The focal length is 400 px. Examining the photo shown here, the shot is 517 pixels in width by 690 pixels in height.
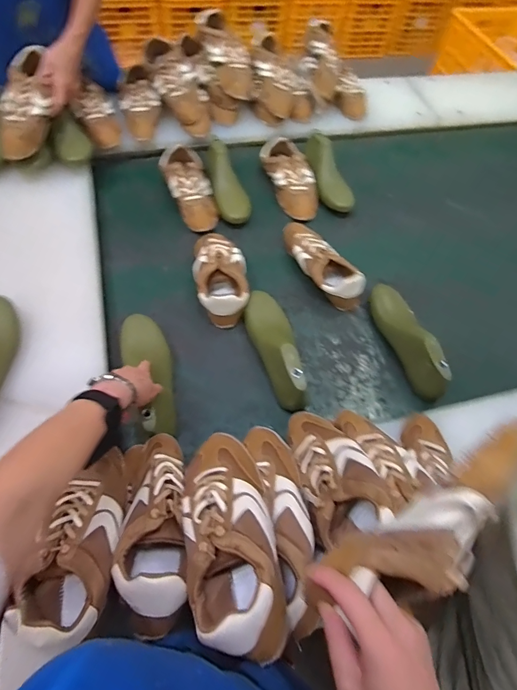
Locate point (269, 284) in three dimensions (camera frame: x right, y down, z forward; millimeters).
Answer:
(24, -133, 870)

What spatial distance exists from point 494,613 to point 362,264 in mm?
713

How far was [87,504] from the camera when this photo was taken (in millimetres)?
496

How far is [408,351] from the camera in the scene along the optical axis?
74.1cm

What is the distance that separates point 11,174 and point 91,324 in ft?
1.536

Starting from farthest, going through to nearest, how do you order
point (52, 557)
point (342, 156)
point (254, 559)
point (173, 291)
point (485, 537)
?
point (342, 156) > point (173, 291) > point (485, 537) > point (52, 557) > point (254, 559)

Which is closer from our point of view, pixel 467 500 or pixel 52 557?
pixel 467 500

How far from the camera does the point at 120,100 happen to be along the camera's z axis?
1055 mm

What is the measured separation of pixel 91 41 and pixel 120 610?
1.232 m

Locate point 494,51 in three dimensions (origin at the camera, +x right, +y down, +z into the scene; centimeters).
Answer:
(105.6, -131.4, 177.3)

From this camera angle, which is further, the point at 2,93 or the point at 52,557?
the point at 2,93

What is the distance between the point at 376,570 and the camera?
301 millimetres

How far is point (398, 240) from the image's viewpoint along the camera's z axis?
3.073ft

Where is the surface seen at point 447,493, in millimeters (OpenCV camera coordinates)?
(154, 121, 322)

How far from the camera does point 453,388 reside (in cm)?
83.1

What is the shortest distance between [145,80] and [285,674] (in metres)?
1.257

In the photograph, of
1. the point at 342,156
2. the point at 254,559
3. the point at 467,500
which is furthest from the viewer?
the point at 342,156

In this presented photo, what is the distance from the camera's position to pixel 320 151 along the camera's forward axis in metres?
1.036

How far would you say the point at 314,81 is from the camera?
1.104 metres

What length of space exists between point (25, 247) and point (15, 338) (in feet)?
0.723

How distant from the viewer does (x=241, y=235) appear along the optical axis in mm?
950

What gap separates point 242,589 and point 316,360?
427 mm

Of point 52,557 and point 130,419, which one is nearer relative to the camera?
point 52,557
